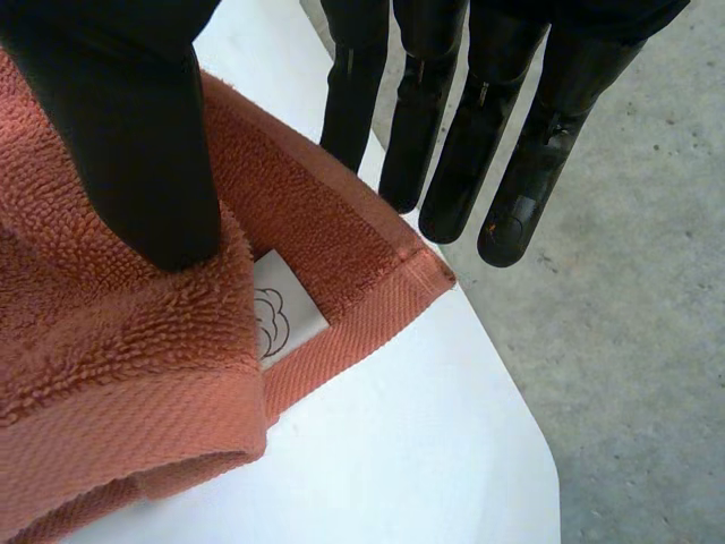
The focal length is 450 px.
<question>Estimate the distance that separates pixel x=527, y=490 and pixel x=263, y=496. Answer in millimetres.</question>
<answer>They're about 350 mm apart.</answer>
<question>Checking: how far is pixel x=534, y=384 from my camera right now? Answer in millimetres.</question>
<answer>Pixel x=534, y=384 sits about 565 mm away.</answer>
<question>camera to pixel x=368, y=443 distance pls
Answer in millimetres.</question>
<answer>Depth: 261 mm.</answer>
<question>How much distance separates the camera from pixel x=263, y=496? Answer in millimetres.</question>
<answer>The camera is 183 mm from pixel x=263, y=496.</answer>
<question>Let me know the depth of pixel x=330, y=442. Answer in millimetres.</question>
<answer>Somewhere near 231 mm.</answer>
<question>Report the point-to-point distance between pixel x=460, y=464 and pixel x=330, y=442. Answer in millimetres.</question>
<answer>About 166 mm, straight-line.</answer>
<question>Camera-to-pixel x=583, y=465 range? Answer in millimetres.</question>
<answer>Roughly 557 mm from the viewpoint.</answer>
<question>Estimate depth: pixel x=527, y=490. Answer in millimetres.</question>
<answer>Somewhere near 437 mm.</answer>
